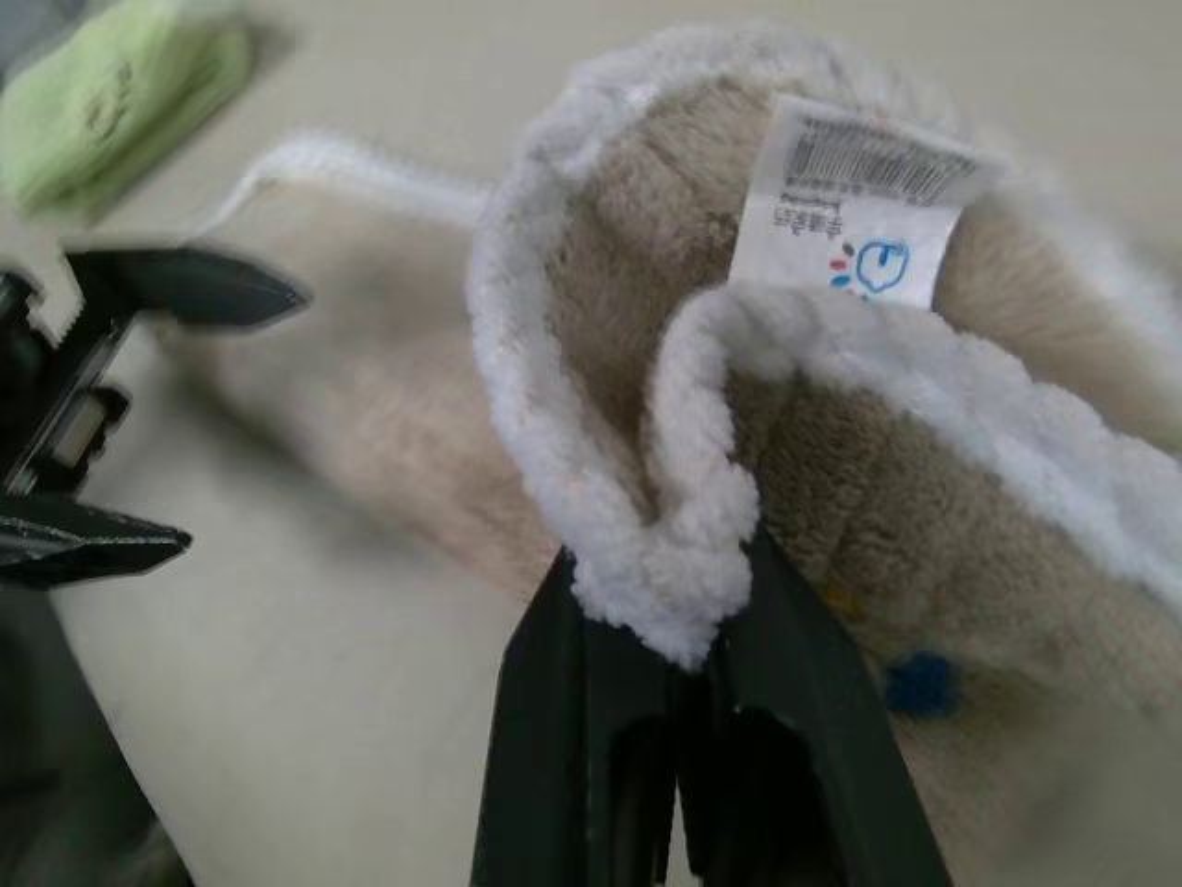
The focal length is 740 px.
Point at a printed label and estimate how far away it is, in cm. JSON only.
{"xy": [857, 204], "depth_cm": 10.0}
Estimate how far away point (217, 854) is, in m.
0.184
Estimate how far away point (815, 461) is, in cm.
8.9
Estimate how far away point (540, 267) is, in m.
0.079
